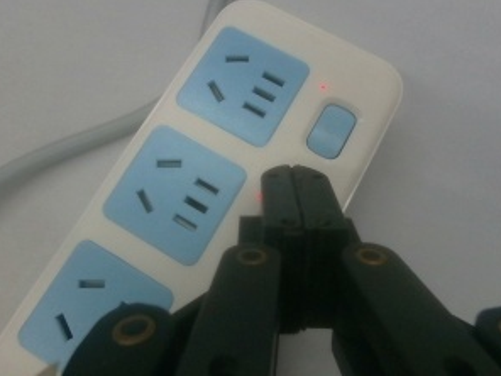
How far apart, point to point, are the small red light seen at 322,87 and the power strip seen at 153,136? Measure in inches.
Somewhere around 2 in.

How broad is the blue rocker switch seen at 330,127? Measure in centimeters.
Probably around 1 cm.

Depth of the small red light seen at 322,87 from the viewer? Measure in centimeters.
I'd say 12 cm.

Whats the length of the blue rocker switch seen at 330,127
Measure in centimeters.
Approximately 2 cm.

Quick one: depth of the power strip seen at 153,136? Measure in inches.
Its depth is about 5 in.

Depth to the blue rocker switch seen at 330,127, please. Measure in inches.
The depth is 5 in.

